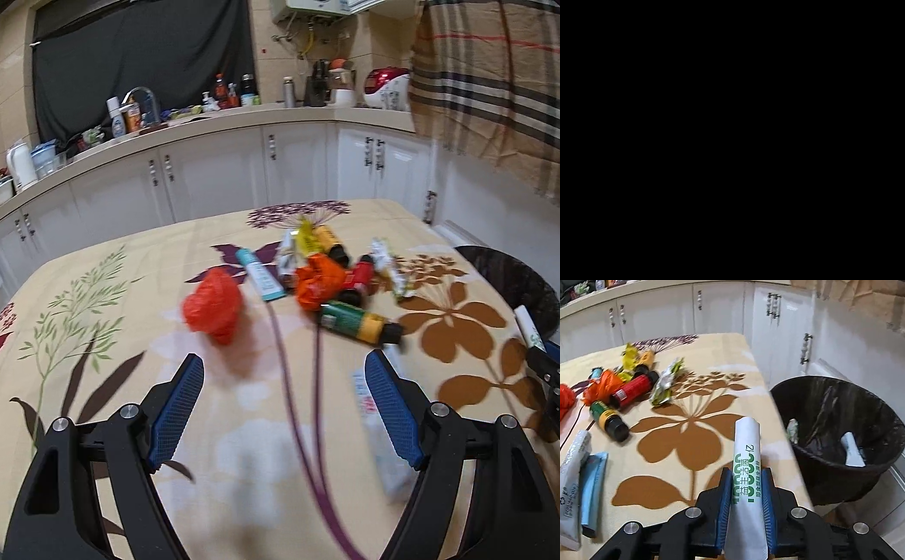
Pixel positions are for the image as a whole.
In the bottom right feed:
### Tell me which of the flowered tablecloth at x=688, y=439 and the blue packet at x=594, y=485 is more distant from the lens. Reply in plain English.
In this photo, of the flowered tablecloth at x=688, y=439 and the blue packet at x=594, y=485, the more distant one is the flowered tablecloth.

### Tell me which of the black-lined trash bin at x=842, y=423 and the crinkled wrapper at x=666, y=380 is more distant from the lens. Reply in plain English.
In this photo, of the black-lined trash bin at x=842, y=423 and the crinkled wrapper at x=666, y=380, the more distant one is the black-lined trash bin.

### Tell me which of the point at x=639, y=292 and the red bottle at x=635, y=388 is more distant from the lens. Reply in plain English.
In this photo, of the point at x=639, y=292 and the red bottle at x=635, y=388, the more distant one is the point at x=639, y=292.

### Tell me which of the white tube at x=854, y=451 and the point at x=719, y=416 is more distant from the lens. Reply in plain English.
In this photo, of the white tube at x=854, y=451 and the point at x=719, y=416, the more distant one is the white tube at x=854, y=451.

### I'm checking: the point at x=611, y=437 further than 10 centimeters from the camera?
yes

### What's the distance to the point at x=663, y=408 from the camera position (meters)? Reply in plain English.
The range from the camera to the point at x=663, y=408 is 0.223 meters.

